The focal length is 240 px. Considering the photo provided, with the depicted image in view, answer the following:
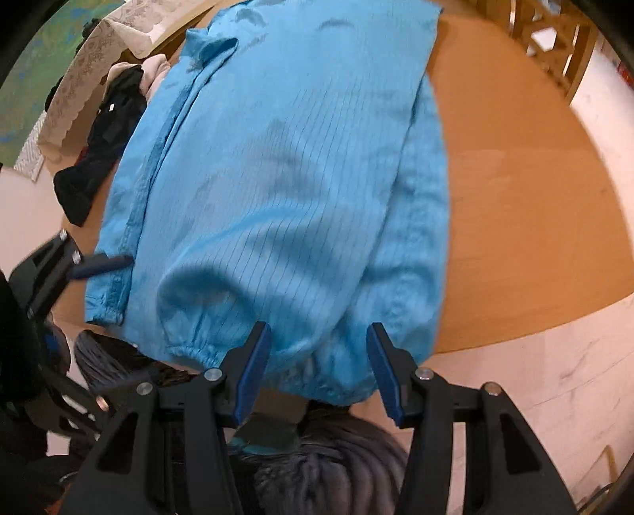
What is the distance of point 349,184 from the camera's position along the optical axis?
13.4 centimetres

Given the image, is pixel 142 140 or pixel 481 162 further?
pixel 142 140

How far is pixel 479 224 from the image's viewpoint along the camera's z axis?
0.389 feet

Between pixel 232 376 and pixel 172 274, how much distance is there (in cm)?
10.3

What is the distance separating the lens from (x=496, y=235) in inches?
4.47

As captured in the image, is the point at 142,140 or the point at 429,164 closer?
the point at 429,164

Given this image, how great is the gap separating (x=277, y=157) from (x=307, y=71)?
103mm

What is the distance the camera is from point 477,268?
0.380ft

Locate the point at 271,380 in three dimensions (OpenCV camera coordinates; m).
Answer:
(-0.027, 0.069, 0.133)

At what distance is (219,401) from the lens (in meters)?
0.064

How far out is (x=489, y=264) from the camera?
0.113 m

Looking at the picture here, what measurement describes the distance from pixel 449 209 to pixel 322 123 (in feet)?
0.336

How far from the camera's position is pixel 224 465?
1.64 inches

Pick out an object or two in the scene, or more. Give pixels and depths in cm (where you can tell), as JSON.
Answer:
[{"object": "light blue pinstriped garment", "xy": [285, 166], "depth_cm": 15.2}, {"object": "lace cloth", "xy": [75, 87]}, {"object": "round wooden table", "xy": [534, 197]}]

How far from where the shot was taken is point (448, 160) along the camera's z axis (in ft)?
0.426

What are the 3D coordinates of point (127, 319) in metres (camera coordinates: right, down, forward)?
(-0.209, 0.059, 0.206)

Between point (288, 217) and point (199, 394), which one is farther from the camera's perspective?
point (288, 217)

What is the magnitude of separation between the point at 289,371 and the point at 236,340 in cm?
3.7
